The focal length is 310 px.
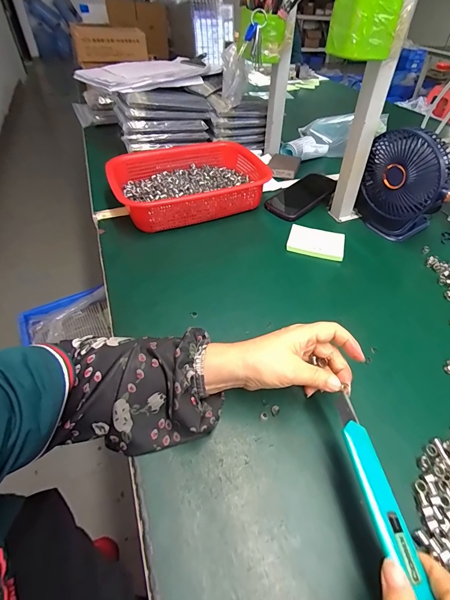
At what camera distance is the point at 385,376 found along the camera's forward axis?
37.8 cm

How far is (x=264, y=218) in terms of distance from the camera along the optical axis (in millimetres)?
593

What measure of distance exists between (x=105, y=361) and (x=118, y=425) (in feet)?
0.19

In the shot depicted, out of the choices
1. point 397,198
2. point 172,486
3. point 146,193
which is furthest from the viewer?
point 146,193

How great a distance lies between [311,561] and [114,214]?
1.862 feet

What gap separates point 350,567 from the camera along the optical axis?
268mm

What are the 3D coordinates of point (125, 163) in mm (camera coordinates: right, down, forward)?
(-199, -283, 619)

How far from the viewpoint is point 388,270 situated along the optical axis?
49.9cm

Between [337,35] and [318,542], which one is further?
[337,35]

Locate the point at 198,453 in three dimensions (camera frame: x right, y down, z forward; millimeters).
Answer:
(-22, 140, 330)

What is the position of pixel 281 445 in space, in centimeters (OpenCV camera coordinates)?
(5.8, 13.7, 33.1)

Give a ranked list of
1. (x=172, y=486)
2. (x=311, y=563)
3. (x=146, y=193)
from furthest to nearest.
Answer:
(x=146, y=193) > (x=172, y=486) > (x=311, y=563)

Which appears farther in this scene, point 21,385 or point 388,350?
point 388,350

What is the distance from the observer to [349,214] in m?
0.59

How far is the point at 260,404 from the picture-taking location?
0.36m

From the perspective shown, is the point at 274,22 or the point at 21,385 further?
the point at 274,22

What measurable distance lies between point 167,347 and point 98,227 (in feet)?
1.15

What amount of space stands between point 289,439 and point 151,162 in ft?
1.88

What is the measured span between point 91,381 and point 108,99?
105.5 centimetres

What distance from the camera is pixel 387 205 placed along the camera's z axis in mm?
516

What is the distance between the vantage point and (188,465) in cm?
32.4

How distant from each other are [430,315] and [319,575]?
1.101ft

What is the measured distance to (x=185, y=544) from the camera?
288 millimetres
